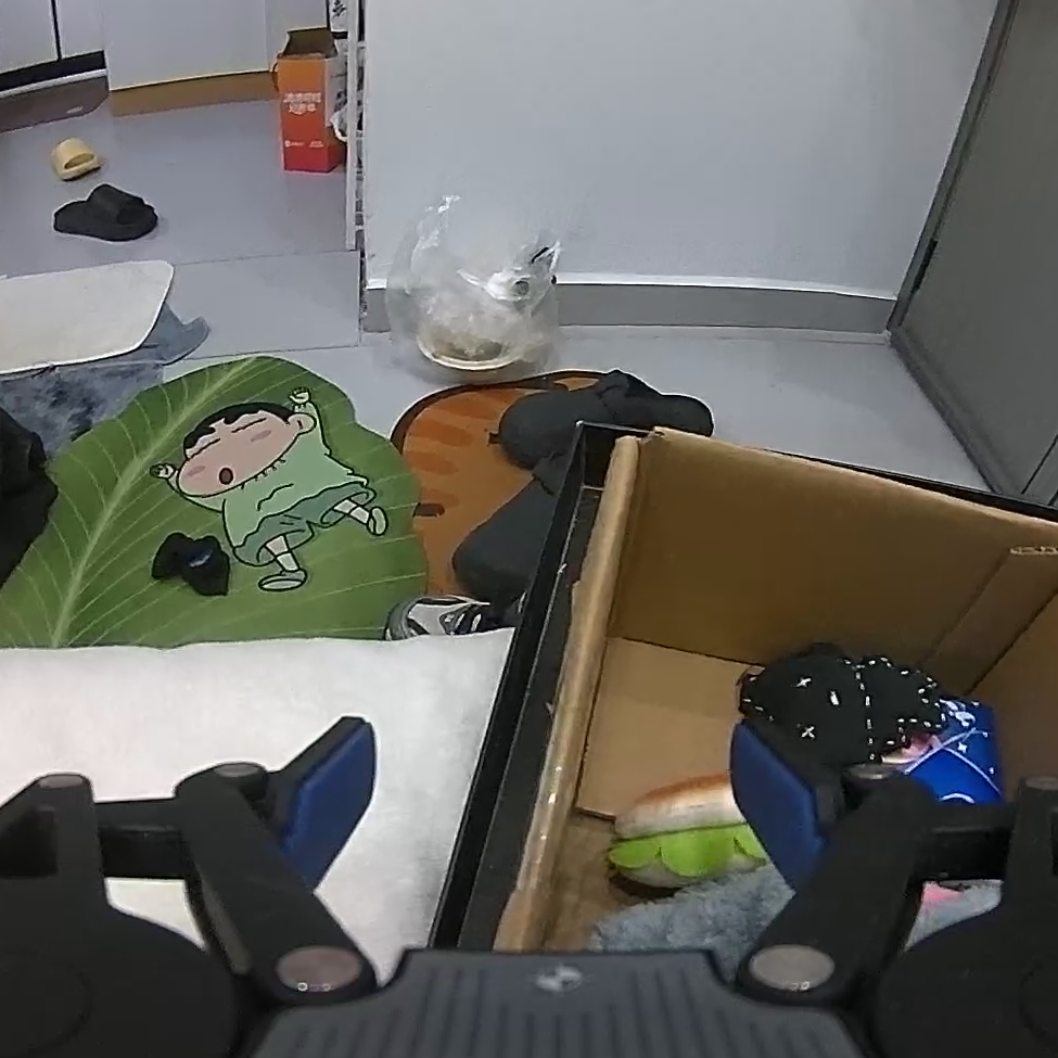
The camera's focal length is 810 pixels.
the plastic bag at [467, 288], width
Reply in plain English. Measured across, the plastic bag at [467, 288] comes to 24.4 cm.
Please report the distance between the lens and the cardboard box at [309, 72]. Reply in plain English. The estimated depth of the cardboard box at [309, 72] from the camera is 135.5 cm.
What's the camera depth reading for the plastic bag at [467, 288]? Reply in plain English. The plastic bag at [467, 288] lies at roughly 101.8 cm from the camera.
